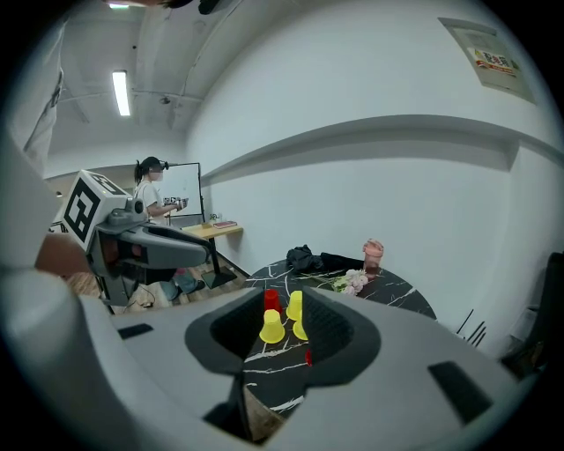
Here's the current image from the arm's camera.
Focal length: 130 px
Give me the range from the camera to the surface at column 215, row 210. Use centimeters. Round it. 215 centimeters from the camera.
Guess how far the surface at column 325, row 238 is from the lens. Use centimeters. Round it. 88 centimeters, roughly.
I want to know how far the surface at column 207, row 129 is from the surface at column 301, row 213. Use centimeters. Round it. About 215 centimeters apart.
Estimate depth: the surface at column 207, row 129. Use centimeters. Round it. The depth is 175 centimeters.
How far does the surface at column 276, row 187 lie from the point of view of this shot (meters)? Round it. Approximately 1.12 meters.
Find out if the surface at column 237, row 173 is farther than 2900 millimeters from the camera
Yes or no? No
